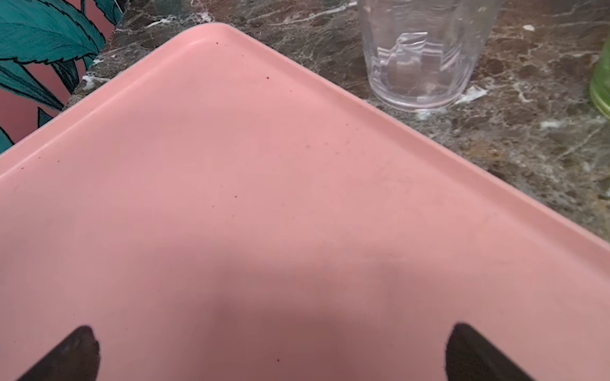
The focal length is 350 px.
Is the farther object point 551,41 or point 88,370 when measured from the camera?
point 551,41

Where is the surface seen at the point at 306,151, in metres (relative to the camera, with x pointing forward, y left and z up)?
(0.217, 0.001, 0.024)

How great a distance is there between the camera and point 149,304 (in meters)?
0.18

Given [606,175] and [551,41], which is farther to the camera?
[551,41]

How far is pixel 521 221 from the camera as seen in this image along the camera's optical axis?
180mm

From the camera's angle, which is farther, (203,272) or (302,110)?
(302,110)

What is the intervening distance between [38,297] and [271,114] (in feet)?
0.55

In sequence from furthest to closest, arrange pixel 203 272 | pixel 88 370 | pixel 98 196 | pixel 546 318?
pixel 98 196 → pixel 203 272 → pixel 546 318 → pixel 88 370

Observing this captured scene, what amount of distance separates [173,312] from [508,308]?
0.15 meters

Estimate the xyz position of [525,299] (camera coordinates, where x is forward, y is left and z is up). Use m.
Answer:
(0.163, -0.089, -0.040)

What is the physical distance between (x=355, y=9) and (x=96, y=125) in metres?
0.23

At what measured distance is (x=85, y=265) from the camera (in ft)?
0.64

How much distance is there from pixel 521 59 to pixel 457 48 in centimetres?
7.6

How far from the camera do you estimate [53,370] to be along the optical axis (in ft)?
0.25

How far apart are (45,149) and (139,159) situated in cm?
8.6

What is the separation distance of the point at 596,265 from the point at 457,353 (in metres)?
0.11

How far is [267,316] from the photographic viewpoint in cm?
17.2

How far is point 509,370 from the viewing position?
0.08 m

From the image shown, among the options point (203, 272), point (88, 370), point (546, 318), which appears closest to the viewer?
point (88, 370)

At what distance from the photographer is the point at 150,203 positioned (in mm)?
212

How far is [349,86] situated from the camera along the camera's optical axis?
0.790 feet

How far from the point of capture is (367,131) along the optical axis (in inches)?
8.62

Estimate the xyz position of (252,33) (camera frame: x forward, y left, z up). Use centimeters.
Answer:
(28.9, 4.6, 12.7)
